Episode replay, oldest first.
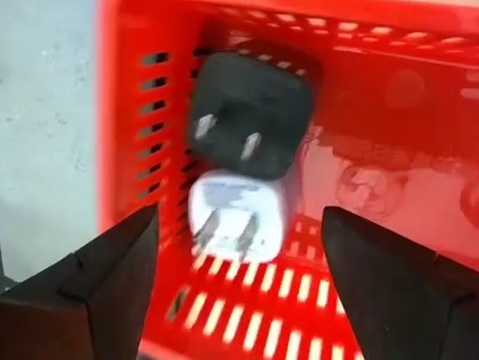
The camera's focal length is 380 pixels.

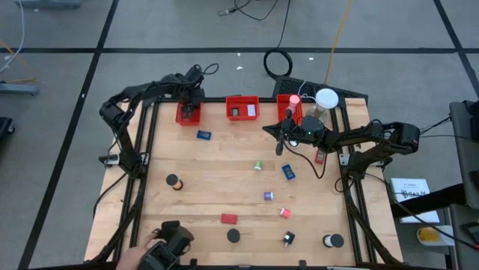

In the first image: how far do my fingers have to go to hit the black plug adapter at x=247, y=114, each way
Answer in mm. 1 mm to the right, 31 mm up and 2 mm forward, relative to the hand.
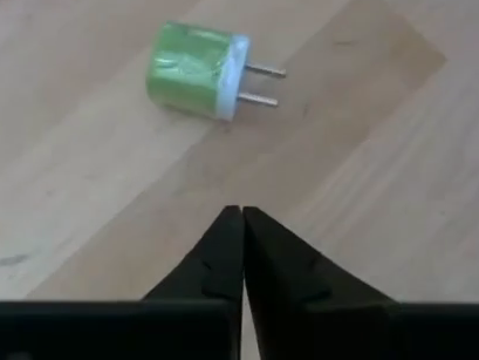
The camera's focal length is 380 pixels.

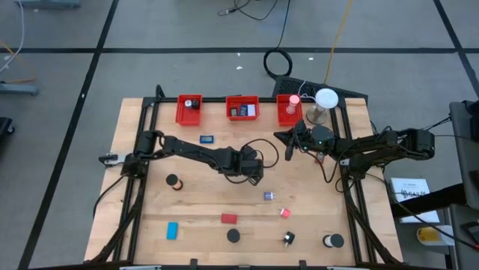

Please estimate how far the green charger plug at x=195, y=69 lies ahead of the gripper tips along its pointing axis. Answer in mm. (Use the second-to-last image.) 42 mm in the pointing direction.
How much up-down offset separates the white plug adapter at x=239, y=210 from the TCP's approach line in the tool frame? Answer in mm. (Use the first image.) Move 2 mm up.
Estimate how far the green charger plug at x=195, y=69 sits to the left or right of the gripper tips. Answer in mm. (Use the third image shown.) Roughly 14 mm to the left for the green charger plug at x=195, y=69.
